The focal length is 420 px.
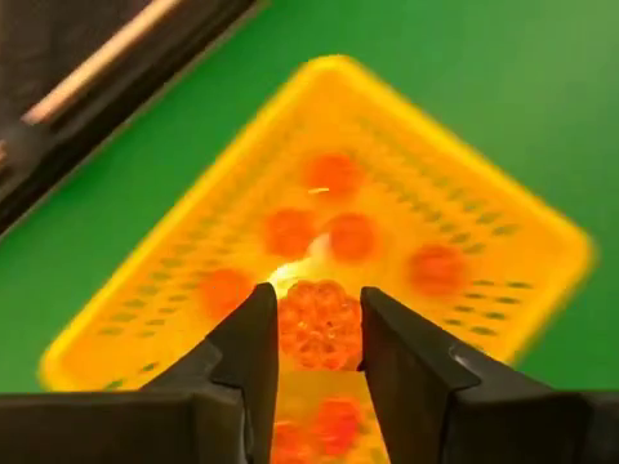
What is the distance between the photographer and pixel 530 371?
173 mm

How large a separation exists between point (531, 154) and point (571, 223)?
35 millimetres

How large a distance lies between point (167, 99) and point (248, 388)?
0.615 ft

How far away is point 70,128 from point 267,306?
0.160 m

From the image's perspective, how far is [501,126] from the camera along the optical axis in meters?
0.200

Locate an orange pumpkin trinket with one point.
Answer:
[319,321]

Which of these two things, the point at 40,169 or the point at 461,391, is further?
the point at 40,169

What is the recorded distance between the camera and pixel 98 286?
19.1 cm

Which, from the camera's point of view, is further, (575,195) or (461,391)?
(575,195)

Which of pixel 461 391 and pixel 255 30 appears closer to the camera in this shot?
pixel 461 391

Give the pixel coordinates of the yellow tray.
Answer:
(250, 168)

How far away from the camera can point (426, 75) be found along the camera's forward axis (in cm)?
20.9

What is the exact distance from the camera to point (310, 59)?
213mm

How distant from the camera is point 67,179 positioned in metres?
0.205

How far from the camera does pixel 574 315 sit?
6.97 inches

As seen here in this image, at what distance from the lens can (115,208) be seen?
19.7 cm

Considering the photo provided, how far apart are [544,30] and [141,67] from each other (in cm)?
20.0

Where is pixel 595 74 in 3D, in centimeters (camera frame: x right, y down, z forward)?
(13.4, -7.5, 20.5)

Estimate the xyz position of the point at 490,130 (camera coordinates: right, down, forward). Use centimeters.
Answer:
(8.4, -4.7, 19.9)
